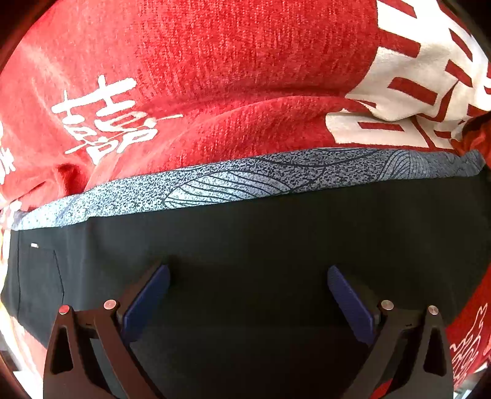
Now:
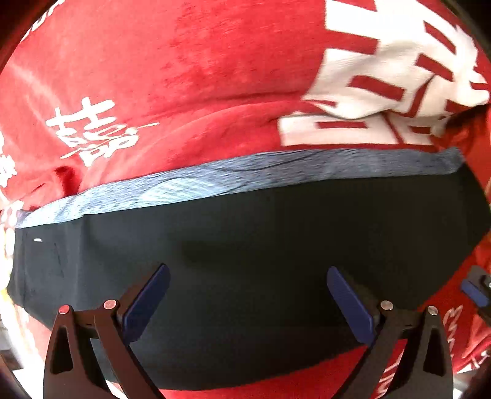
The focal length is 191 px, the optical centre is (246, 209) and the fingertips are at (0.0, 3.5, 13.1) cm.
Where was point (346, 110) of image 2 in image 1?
[385, 111]
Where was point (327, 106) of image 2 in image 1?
[370, 106]
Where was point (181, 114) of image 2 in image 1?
[214, 104]
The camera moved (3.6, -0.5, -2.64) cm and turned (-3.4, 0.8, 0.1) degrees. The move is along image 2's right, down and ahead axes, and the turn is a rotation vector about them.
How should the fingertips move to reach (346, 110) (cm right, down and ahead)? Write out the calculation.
Match in image 1: (385, 111)
Lens distortion: too large to triangulate
Estimated depth ≈ 16.3 cm
Right of the camera ≈ 10.6 cm
Down from the camera ≈ -10.6 cm
Offset = (right, down, depth) − fingertips = (10.6, -10.6, 16.3) − (0.0, 3.5, 13.1) = (10.6, -14.1, 3.2) cm
Between the fingers? no
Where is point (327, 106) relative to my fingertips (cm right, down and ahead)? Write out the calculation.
Match in image 1: (370, 106)
Lens distortion: too large to triangulate
Estimated depth ≈ 16.0 cm
Right of the camera ≈ 8.2 cm
Down from the camera ≈ -10.5 cm
Offset = (right, down, depth) − fingertips = (8.2, -10.5, 16.0) − (0.0, 3.5, 13.1) = (8.2, -14.0, 2.9) cm
Between the fingers? no
